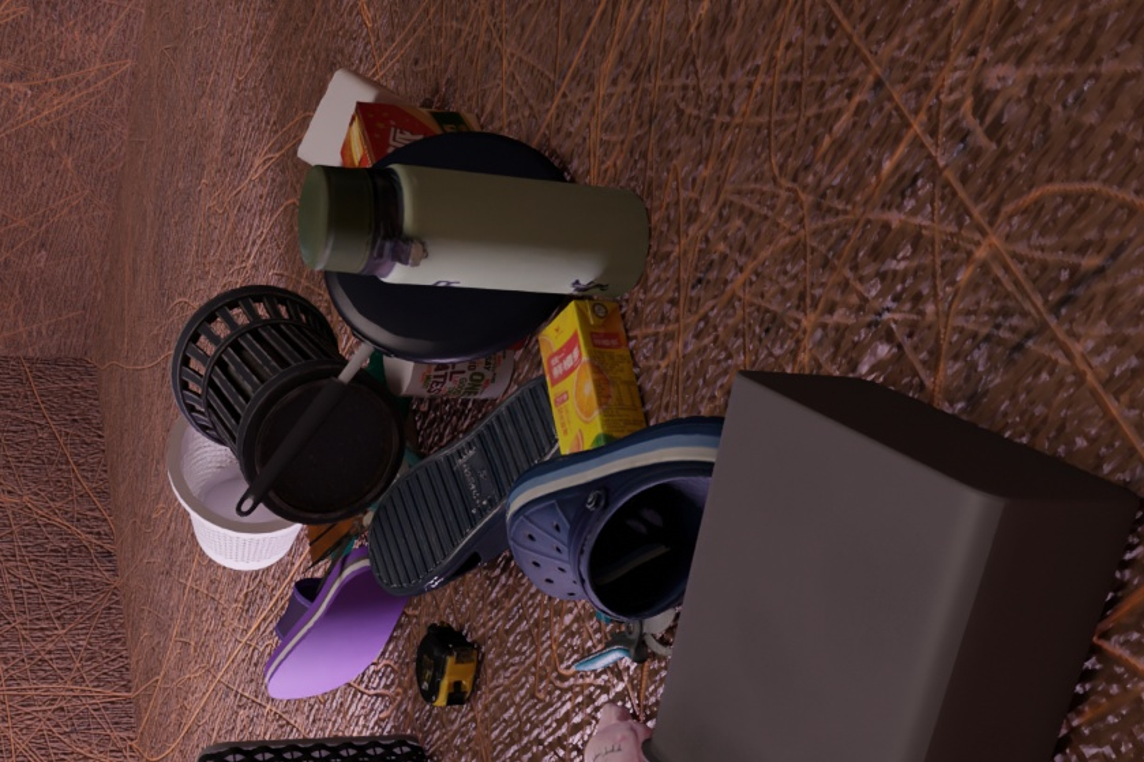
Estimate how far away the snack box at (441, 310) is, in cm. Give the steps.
Opposite edges: (441, 113), (441, 364)
Real size across the view: about 20.9 cm
Size in the image = 364 - 113 = 251 px
Focal length: about 1250 px
Depth = focal length * real size / size in the image = 1250 * 20.9 / 251 = 104.1 cm
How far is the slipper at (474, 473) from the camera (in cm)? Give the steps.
Opposite edges: (373, 572), (556, 437)
Real size across the view: about 18.3 cm
Size in the image = sqrt((556 - 373)^2 + (572 - 437)^2) = 227 px
Depth = focal length * real size / size in the image = 1250 * 18.3 / 227 = 100.8 cm
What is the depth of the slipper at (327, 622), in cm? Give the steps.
Opposite edges: (272, 697), (399, 596)
Real size across the view: about 17.2 cm
Size in the image = sqrt((399 - 272)^2 + (697 - 596)^2) = 162 px
Depth = focal length * real size / size in the image = 1250 * 17.2 / 162 = 132.7 cm
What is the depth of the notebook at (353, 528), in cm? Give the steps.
Opposite edges: (385, 356), (311, 565)
Real size across the view: about 23.7 cm
Size in the image = sqrt((385 - 311)^2 + (565 - 356)^2) = 222 px
Depth = focal length * real size / size in the image = 1250 * 23.7 / 222 = 133.4 cm
